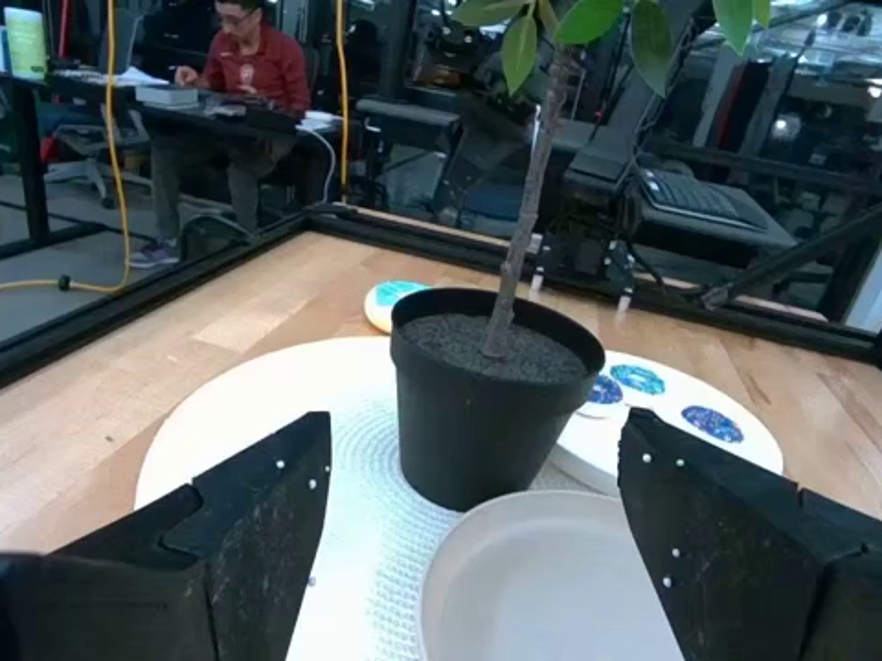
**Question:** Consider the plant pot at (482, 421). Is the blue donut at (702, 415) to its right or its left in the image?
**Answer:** right

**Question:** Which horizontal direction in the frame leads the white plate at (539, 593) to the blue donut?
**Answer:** right

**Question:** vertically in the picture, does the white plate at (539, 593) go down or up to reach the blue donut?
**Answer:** up

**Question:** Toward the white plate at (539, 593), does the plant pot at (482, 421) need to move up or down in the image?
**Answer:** down

